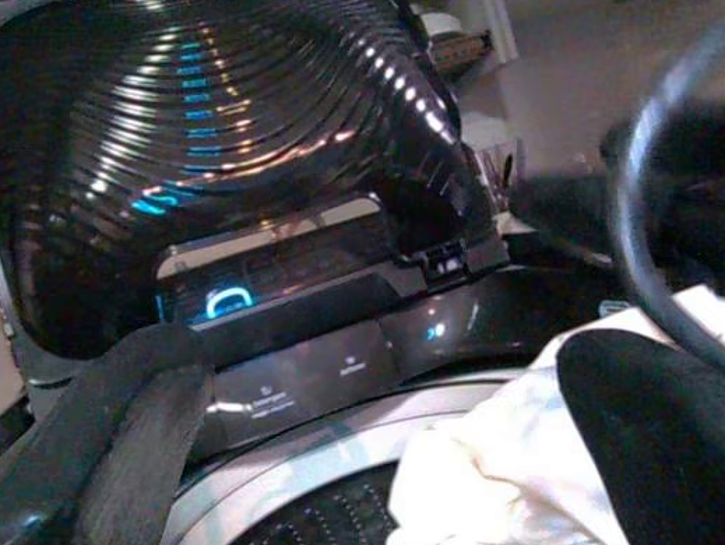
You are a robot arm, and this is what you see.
Find the distance between the point at (477, 182) and the camera.
60.7 cm
Along the viewing direction, how far away is the point at (159, 463)?
7.8 cm
From this vantage point, how far off is the point at (426, 514)?
23.9 cm
